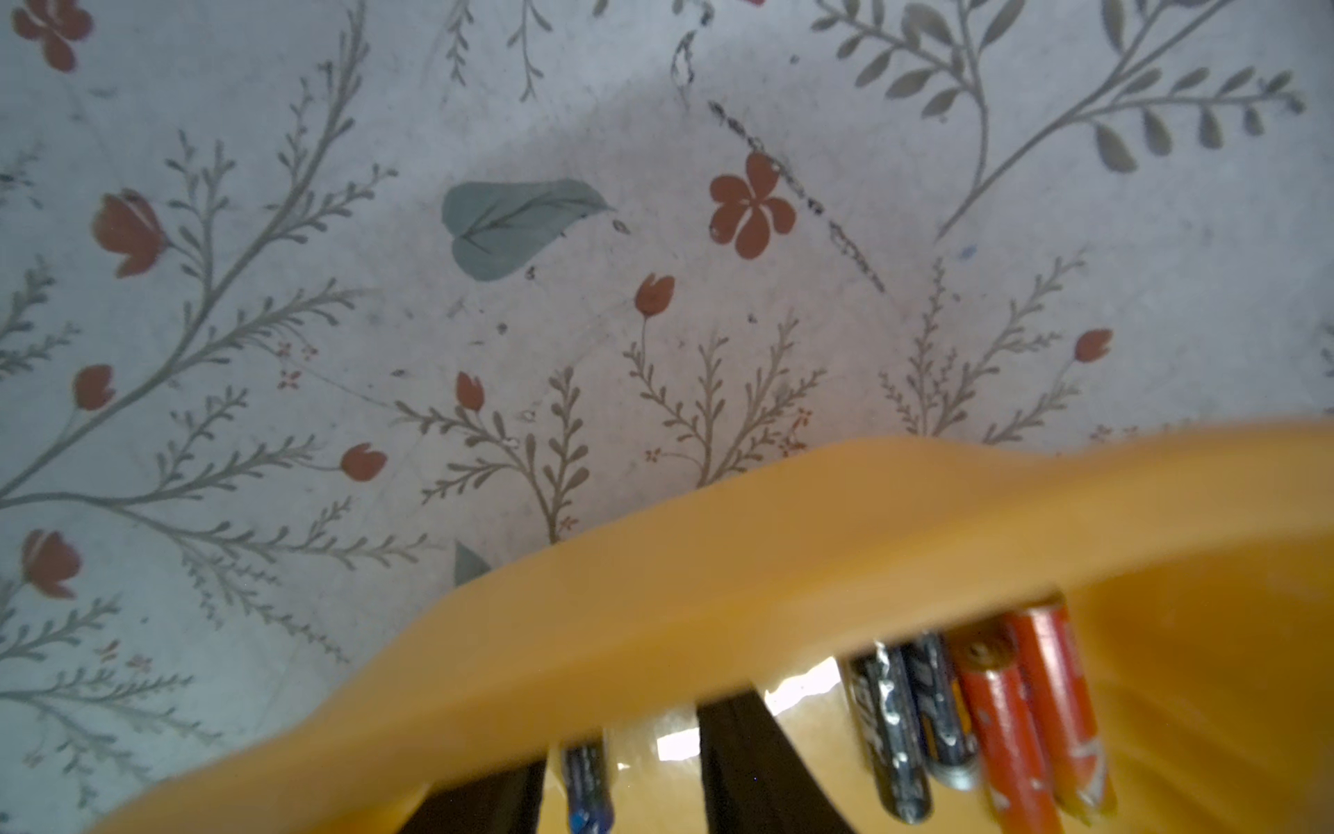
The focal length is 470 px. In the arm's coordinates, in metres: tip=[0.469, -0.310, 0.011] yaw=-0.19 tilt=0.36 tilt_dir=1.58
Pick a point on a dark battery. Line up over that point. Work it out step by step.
Dark battery: at (877, 670)
Spot straight below the gripper: (638, 659)
Offset right in the picture ≈ 0.046 m
Offset up in the picture ≈ 0.007 m (measured parallel to the ground, though from here the point appears below the landing spot)
Picture right, in the arm's axes = (cos(yaw), sin(yaw)) = (cos(-0.19), sin(-0.19)) = (0.982, -0.189)
Picture up, in the arm's axes = (-sin(yaw), cos(yaw)) = (0.189, 0.982)
Move = offset right × picture right + offset up × picture up = 0.046 × (0.982, -0.189) + 0.007 × (0.189, 0.982) = (0.046, -0.002) m
Goal = tip + move = (0.469, -0.310) + (0.046, -0.002) = (0.515, -0.312) m
Length of the move = √(0.046² + (-0.002)²) = 0.046 m
Lined up already (within 0.02 m)? 0.046 ≥ 0.02, so no
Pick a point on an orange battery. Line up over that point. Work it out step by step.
Orange battery: at (1039, 623)
Spot straight below the gripper: (638, 659)
Offset right in the picture ≈ 0.072 m
Offset up in the picture ≈ 0.016 m
Picture right, in the arm's axes = (cos(yaw), sin(yaw)) = (cos(-0.19), sin(-0.19)) = (0.982, -0.189)
Picture up, in the arm's axes = (-sin(yaw), cos(yaw)) = (0.189, 0.982)
Move = offset right × picture right + offset up × picture up = 0.072 × (0.982, -0.189) + 0.016 × (0.189, 0.982) = (0.074, 0.002) m
Goal = tip + move = (0.469, -0.310) + (0.074, 0.002) = (0.543, -0.308) m
Length of the move = √(0.074² + 0.002²) = 0.074 m
Lined up already (within 0.02 m)? 0.074 ≥ 0.02, so no
